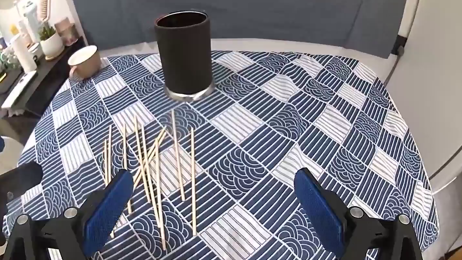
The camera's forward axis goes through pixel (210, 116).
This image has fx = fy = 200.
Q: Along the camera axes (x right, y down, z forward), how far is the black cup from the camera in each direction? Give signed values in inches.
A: (-1.9, -5.4, 12.4)
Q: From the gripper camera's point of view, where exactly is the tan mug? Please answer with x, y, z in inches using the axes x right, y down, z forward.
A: (-13.8, -5.7, 18.0)
